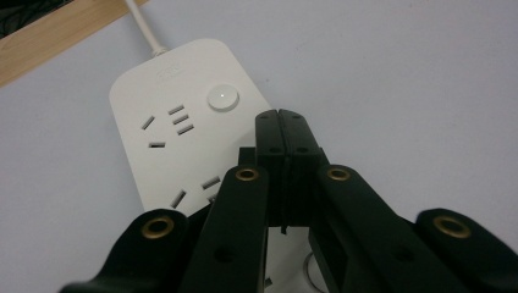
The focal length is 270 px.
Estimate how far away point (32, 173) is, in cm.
15.6
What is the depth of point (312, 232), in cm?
8.3
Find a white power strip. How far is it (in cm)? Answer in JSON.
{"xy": [177, 131], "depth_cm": 11.9}
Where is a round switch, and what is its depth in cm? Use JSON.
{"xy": [222, 97], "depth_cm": 12.3}
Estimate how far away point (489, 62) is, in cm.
16.2
